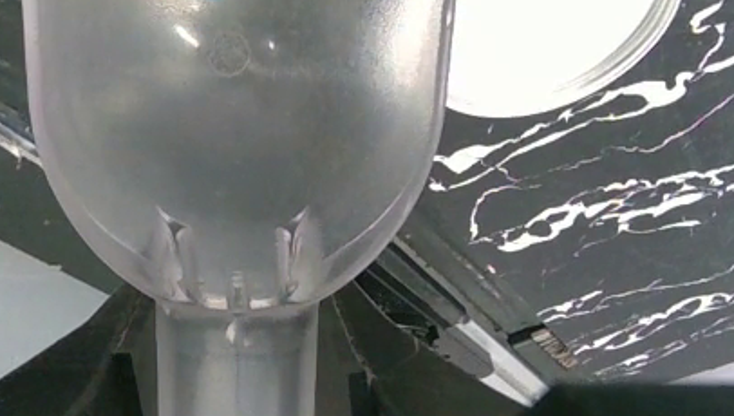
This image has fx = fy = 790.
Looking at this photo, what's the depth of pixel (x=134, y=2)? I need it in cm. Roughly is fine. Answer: 10 centimeters.
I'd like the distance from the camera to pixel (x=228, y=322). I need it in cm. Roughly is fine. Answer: 11 centimeters.
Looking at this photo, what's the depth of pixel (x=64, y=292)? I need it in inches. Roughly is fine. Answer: 14 inches.
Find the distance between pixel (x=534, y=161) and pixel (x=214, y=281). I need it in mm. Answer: 248 millimeters.
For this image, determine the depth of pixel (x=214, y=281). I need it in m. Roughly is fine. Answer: 0.11 meters.
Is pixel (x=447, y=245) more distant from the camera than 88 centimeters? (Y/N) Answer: N.
